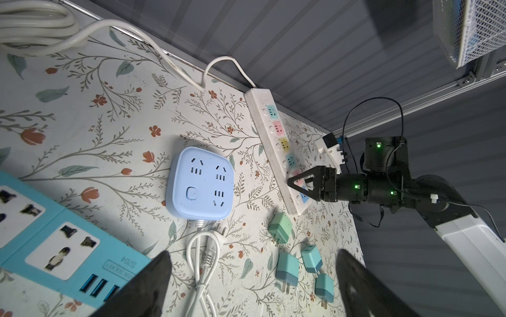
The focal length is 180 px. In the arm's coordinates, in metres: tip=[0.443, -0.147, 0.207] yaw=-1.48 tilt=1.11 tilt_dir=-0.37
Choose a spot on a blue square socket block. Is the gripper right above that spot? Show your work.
Blue square socket block: at (200, 183)
Going straight down, the gripper lands at: (150, 259)
Offset right in the picture ≈ 0.038 m
Offset up in the picture ≈ 0.091 m
Picture right, in the arm's axes = (cos(yaw), sin(yaw)) = (cos(-1.48), sin(-1.48)) = (0.091, -0.996)
Picture up, in the arm's axes = (-sin(yaw), cos(yaw)) = (0.996, 0.091)
Move = offset right * picture right + offset up * picture up = 0.038 * (0.091, -0.996) + 0.091 * (0.996, 0.091) = (0.094, -0.030) m
Goal = tip + move = (0.443, -0.147) + (0.094, -0.030) = (0.537, -0.177) m
Length of the move = sqrt(0.094^2 + (-0.030)^2) = 0.099 m
Lined up (within 0.02 m)? 0.099 >= 0.02, so no
